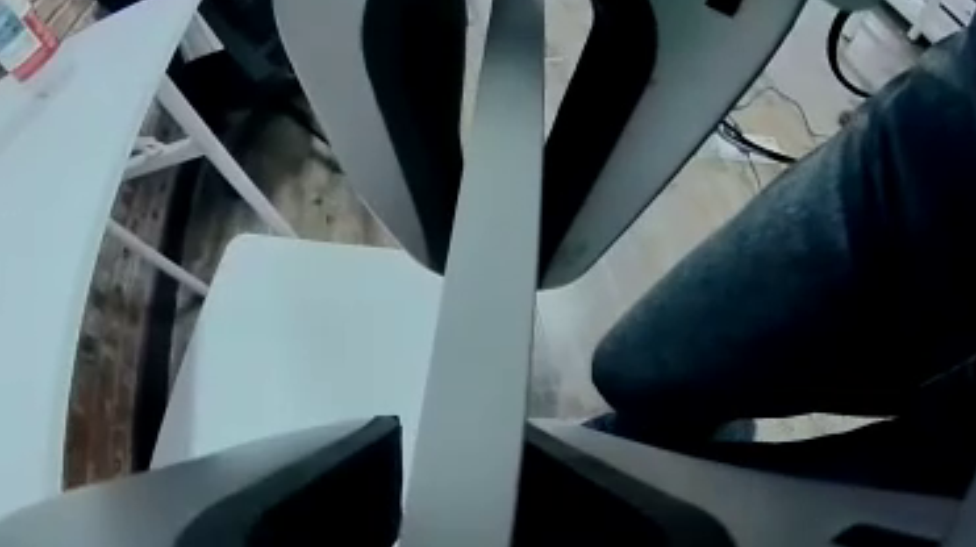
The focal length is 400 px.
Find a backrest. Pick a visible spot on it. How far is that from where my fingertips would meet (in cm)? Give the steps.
Where the fingertips would meet: at (471, 407), depth ≈ 11.0 cm
Backrest: at (485, 309), depth ≈ 8.0 cm
Forward = object depth - fingertip depth = 8.0 - 11.0 = -3.0 cm
Right of the fingertips ≈ 0.0 cm
Down from the fingertips ≈ -3.6 cm
Straight-line distance = √(forward² + right² + down²) = √((-3.0)² + 0.0² + (-3.6)²) = 4.7 cm
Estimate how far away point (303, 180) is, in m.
1.192
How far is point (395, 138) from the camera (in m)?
0.095
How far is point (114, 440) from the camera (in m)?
0.688
